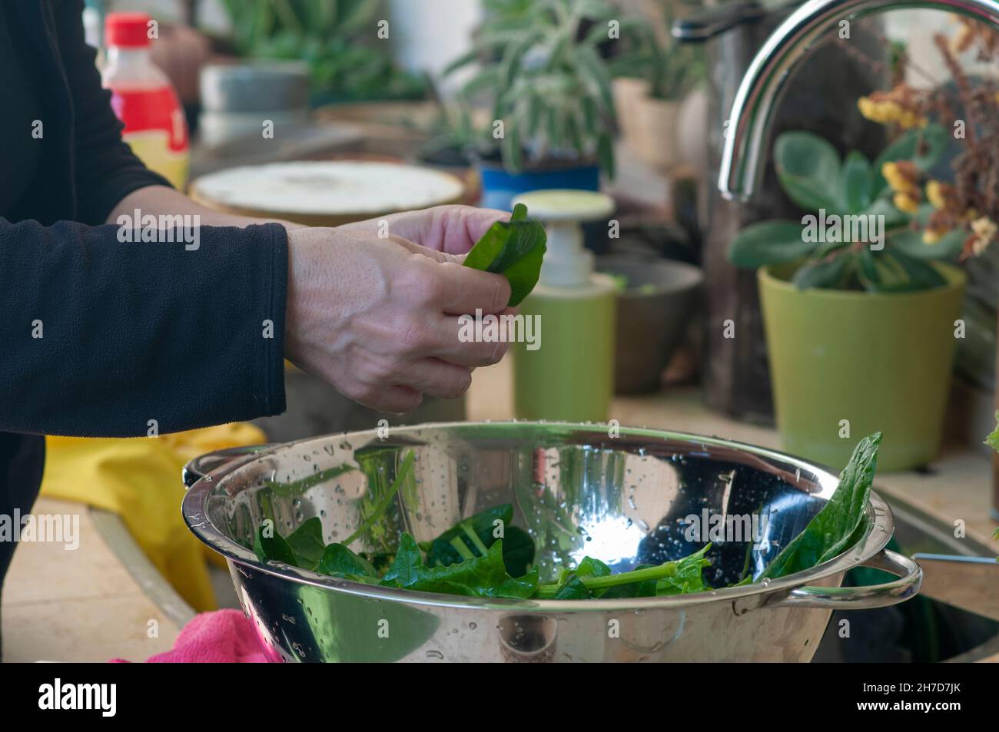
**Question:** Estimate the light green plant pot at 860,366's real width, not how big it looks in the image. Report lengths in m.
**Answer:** 0.13 m

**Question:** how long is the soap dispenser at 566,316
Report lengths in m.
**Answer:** 0.17 m

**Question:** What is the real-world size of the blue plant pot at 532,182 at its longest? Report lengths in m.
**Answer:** 0.10 m

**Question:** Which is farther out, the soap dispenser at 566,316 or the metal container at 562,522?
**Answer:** The soap dispenser

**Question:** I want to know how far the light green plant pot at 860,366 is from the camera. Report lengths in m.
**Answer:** 1.25 m

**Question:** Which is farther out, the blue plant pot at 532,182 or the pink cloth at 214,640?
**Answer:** The blue plant pot

